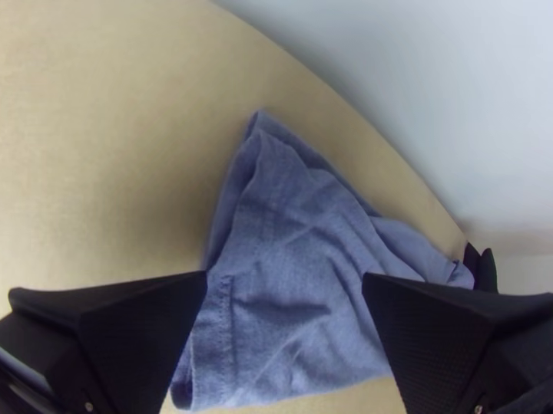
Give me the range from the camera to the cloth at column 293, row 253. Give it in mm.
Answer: about 157 mm
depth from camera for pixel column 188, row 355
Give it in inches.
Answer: about 4.7 in
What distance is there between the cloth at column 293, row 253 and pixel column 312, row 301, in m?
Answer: about 0.038 m
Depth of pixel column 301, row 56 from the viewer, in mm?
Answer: about 323 mm
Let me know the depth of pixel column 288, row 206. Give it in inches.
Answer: about 6.1 in
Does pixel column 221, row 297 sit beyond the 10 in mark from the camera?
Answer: no
